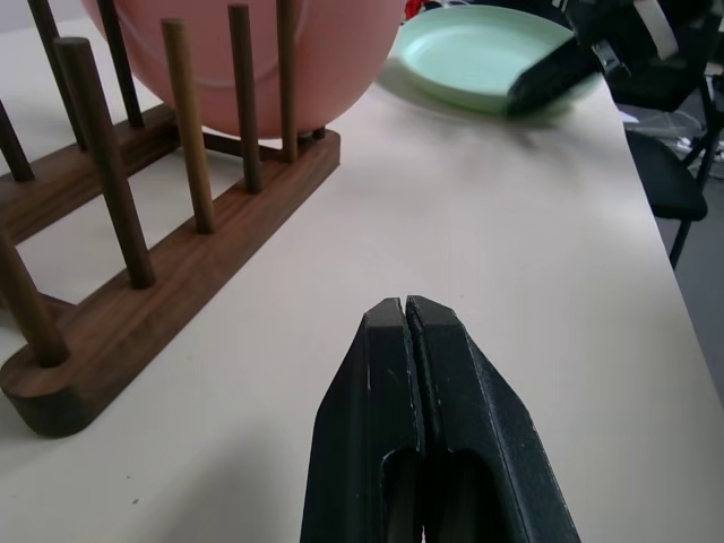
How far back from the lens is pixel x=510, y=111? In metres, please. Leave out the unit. 0.368
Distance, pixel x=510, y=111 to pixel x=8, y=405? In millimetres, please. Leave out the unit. 373
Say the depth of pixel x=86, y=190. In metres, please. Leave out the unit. 0.222
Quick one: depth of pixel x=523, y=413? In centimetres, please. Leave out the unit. 6.7
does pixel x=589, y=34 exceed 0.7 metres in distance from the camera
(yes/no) no
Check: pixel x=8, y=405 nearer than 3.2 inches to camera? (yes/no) no
